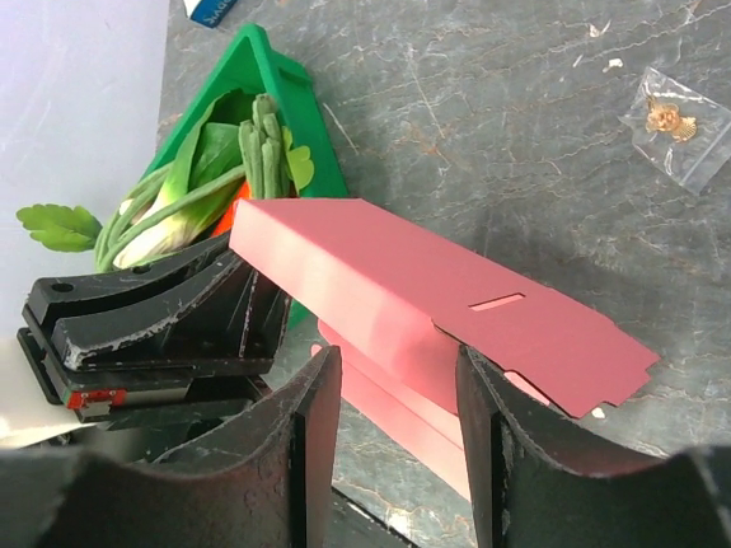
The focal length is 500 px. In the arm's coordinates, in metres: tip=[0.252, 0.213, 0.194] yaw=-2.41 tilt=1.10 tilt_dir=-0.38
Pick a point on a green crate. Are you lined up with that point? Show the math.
Green crate: pixel (249, 66)
Going straight down, the gripper lands at: (429, 354)
Offset right in the image ≈ -0.288 m
Offset up in the image ≈ 0.240 m
Image right, in the arm's axes = (cos(yaw), sin(yaw)) = (cos(-2.41), sin(-2.41)) = (-0.744, -0.668)
Image up, in the arm's axes = (-sin(yaw), cos(yaw)) = (0.668, -0.744)
Move = offset right × image right + offset up × image up = -0.288 × (-0.744, -0.668) + 0.240 × (0.668, -0.744) = (0.375, 0.014) m
Target = tip + move = (0.252, 0.213) + (0.375, 0.014) = (0.627, 0.227) m
Length of the move = √(0.375² + 0.014²) = 0.375 m
Lined up (within 0.02 m)? 0.375 ≥ 0.02, so no
